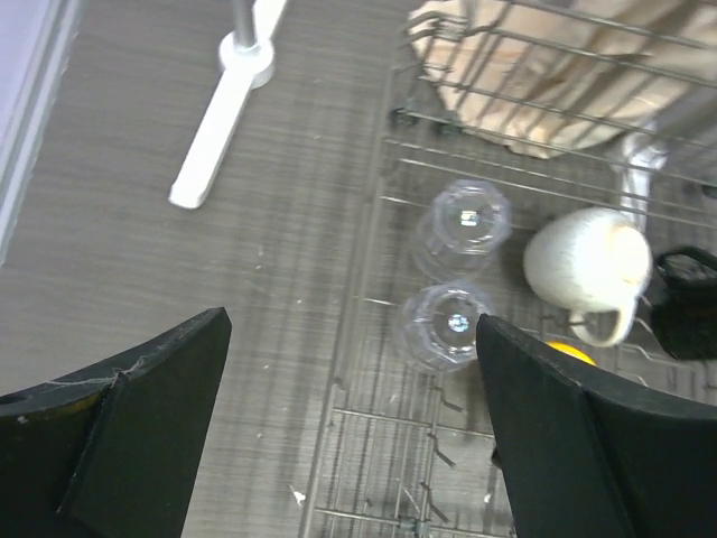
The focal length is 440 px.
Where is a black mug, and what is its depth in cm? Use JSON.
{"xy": [683, 322], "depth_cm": 41.9}
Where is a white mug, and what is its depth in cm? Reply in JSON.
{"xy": [588, 262], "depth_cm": 37.0}
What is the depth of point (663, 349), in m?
0.449
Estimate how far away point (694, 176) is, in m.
0.550
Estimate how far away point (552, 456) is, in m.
0.093
